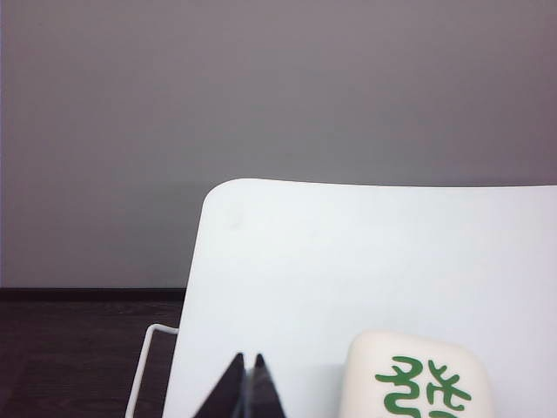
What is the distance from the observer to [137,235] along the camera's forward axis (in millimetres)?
977

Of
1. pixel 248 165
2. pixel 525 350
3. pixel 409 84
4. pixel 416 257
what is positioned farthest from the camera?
pixel 248 165

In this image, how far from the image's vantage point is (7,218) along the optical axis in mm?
929

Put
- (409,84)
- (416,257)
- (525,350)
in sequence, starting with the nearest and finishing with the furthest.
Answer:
(525,350)
(416,257)
(409,84)

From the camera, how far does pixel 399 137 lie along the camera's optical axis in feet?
2.566

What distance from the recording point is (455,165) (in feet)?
2.735

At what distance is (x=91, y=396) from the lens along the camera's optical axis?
1015 millimetres

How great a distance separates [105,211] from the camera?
91.9 cm

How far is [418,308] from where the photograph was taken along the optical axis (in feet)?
1.121

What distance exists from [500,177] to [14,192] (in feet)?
3.492

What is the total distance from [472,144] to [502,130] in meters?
0.058

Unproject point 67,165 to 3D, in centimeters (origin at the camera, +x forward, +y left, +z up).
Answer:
(82.6, 45.4, 9.2)

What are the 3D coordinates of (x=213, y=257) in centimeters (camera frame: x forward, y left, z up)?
(38.7, 7.1, -4.6)

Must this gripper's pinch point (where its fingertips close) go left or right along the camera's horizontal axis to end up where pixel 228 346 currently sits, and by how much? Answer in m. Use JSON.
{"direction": "left", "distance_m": 0.036}

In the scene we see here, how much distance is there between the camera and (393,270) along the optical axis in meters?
0.375

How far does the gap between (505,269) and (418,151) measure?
0.469 meters

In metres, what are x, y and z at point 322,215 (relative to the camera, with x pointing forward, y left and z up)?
(0.435, -0.040, -0.006)

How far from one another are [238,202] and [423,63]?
1.448 ft

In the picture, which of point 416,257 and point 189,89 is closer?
point 416,257

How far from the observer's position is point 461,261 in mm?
384

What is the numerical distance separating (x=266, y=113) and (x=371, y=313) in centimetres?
50.0

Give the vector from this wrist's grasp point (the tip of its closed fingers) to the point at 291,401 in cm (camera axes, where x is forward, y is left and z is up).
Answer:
(18.5, -1.3, -9.8)

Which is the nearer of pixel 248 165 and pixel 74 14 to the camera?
pixel 74 14

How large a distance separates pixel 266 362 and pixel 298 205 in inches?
7.57

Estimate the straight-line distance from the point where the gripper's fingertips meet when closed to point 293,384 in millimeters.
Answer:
215

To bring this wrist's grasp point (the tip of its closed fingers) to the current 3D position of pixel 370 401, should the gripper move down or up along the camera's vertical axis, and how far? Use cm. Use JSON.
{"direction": "down", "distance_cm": 6.9}

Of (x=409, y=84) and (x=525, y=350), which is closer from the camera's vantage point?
(x=525, y=350)
